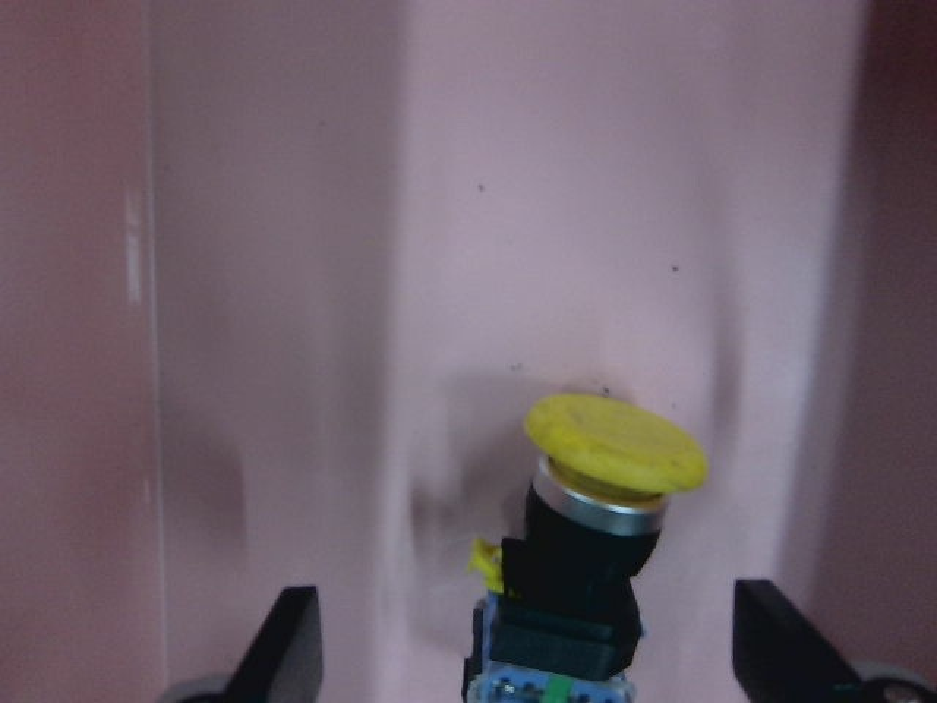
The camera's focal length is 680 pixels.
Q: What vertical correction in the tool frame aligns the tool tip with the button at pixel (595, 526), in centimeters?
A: up 2.6
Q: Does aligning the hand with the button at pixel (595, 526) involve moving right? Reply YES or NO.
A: YES
